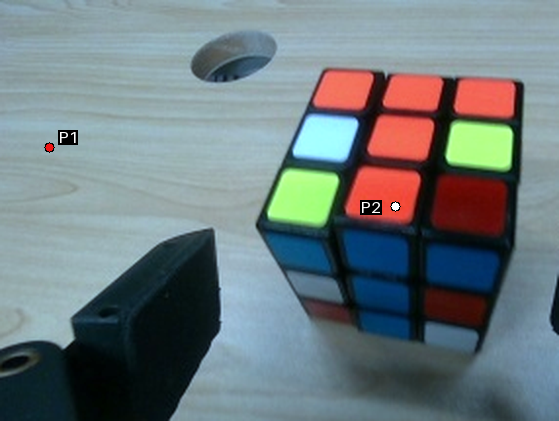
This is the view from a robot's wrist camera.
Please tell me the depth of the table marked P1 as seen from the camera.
21.6 centimeters
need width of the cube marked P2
5.5 centimeters
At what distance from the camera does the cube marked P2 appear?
9.1 centimeters
